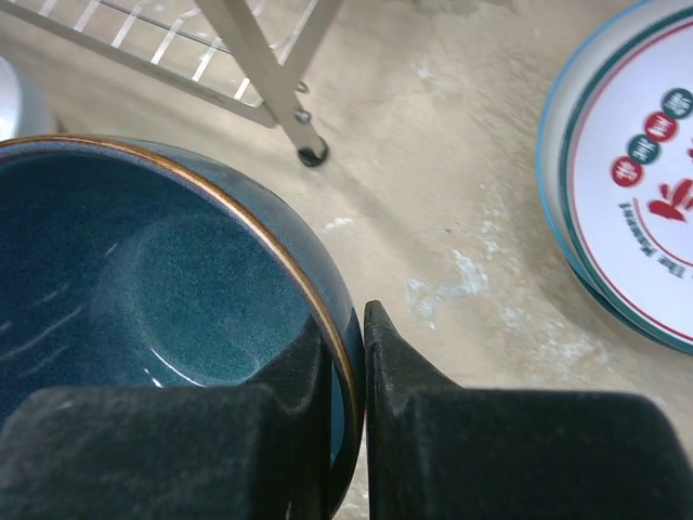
What's the distance from my viewpoint to pixel (x=8, y=210)?

5.0 inches

Given pixel (x=309, y=23) and pixel (x=487, y=135), return the one closer to the camera.

pixel (x=309, y=23)

Depth check: is pixel (x=476, y=223) in front of pixel (x=216, y=174) from the camera's point of view?

no

depth of pixel (x=466, y=50)

12.2 inches

So how far away from us is pixel (x=388, y=259) in this picture?

11.8 inches

